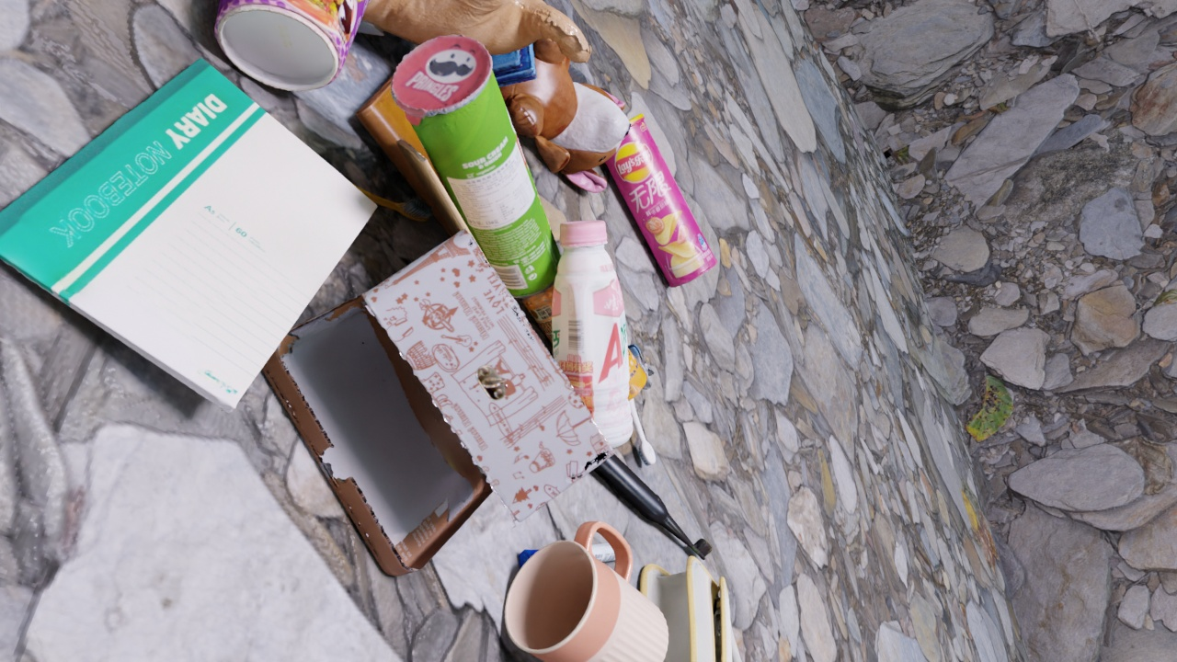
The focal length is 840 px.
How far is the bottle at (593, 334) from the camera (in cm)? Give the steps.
Opposite edges: (594, 220), (613, 448)
True span parallel to the image plane ≈ 20.1 cm
Span in the image = √((613 − 594)² + (448 − 220)²) = 229 px
Depth = focal length × true span / span in the image = 840 × 20.1 / 229 = 73.7 cm
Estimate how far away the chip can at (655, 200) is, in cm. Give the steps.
Opposite edges: (630, 120), (707, 271)
True span parallel to the image plane ≈ 21.3 cm
Span in the image = √((707 − 630)² + (271 − 120)²) = 169 px
Depth = focal length × true span / span in the image = 840 × 21.3 / 169 = 105.9 cm
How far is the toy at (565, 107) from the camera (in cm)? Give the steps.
Opposite edges: (501, 88), (605, 185)
True span parallel to the image plane ≈ 15.1 cm
Span in the image = √((605 − 501)² + (185 − 88)²) = 142 px
Depth = focal length × true span / span in the image = 840 × 15.1 / 142 = 89.3 cm
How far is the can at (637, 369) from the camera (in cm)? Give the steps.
Opposite edges: (528, 297), (645, 386)
True span parallel to the image plane ≈ 14.1 cm
Span in the image = √((645 − 528)² + (386 − 297)²) = 147 px
Depth = focal length × true span / span in the image = 840 × 14.1 / 147 = 80.6 cm
